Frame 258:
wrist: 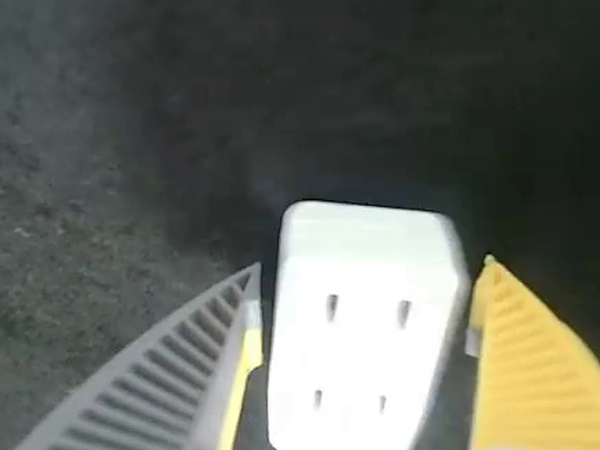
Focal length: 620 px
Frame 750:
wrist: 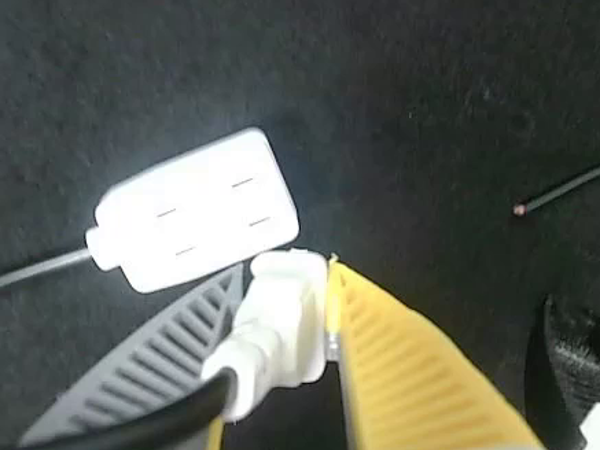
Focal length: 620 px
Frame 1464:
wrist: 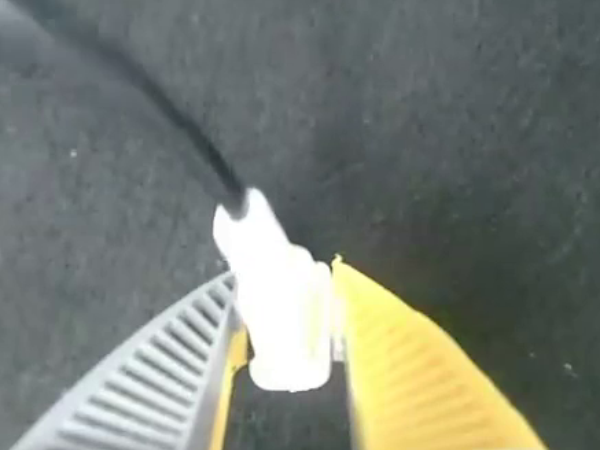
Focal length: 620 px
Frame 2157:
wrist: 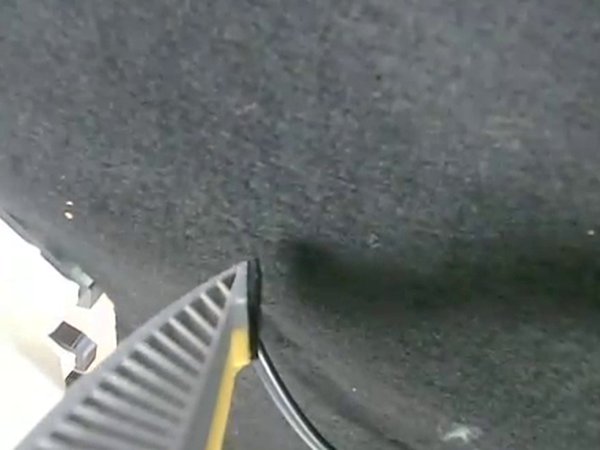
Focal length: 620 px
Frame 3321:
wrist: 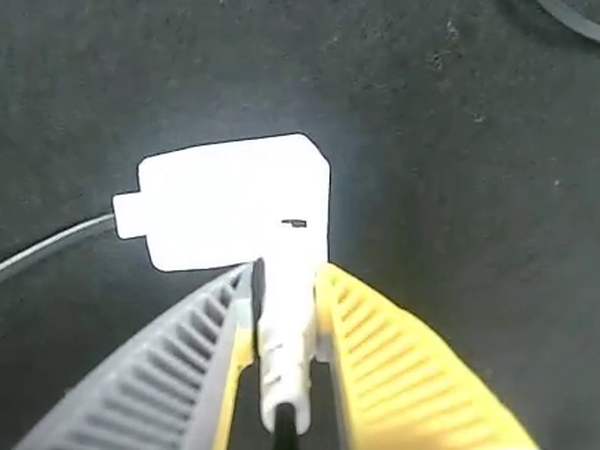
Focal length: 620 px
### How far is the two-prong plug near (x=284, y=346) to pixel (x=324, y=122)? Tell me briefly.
Best guess: 3.7 inches.

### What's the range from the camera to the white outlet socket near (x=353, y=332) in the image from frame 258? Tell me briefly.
About 4.2 inches.

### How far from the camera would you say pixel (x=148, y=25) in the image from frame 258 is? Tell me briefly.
Roughly 4.1 inches from the viewpoint.

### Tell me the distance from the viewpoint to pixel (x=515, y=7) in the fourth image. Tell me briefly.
The depth is 3.2 inches.

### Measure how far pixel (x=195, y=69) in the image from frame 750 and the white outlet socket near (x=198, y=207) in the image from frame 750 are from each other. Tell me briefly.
Best guess: 1.6 inches.

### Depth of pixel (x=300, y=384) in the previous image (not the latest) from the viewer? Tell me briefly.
Pixel (x=300, y=384) in the previous image (not the latest) sits about 7.1 inches away.

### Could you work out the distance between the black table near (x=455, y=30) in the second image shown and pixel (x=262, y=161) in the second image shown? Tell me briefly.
Looks like 2.7 inches.

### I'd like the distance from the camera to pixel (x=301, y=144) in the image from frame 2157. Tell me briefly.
The camera is 4.6 inches from pixel (x=301, y=144) in the image from frame 2157.

